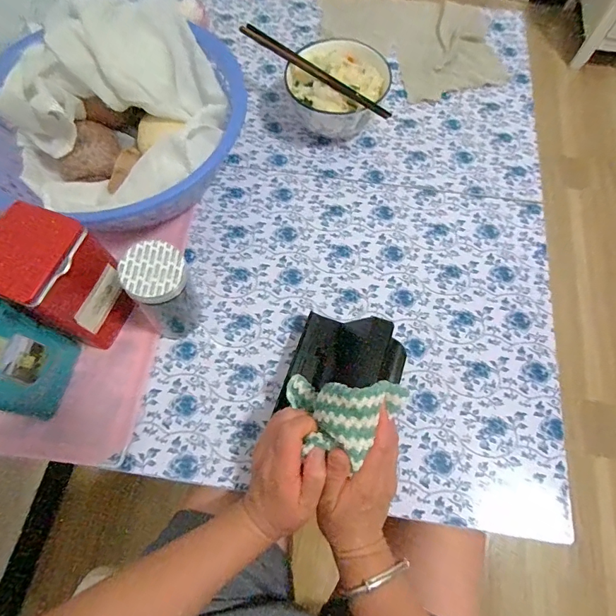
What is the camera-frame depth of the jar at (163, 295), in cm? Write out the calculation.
Edge pixels: (130, 247), (197, 326)
Real size across the view ≈ 10.5 cm
Size in the image = √((197 − 130)² + (326 − 247)²) = 104 px
Focal length ≈ 400 px
Distance = focal length × real size ÷ size in the image = 400 × 10.5 ÷ 104 = 40.4 cm
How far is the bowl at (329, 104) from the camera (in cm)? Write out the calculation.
Edge pixels: (283, 81), (391, 81)
Real size across the view ≈ 14.7 cm
Size in the image = 391 − 283 = 108 px
Distance = focal length × real size ÷ size in the image = 400 × 14.7 ÷ 108 = 54.4 cm
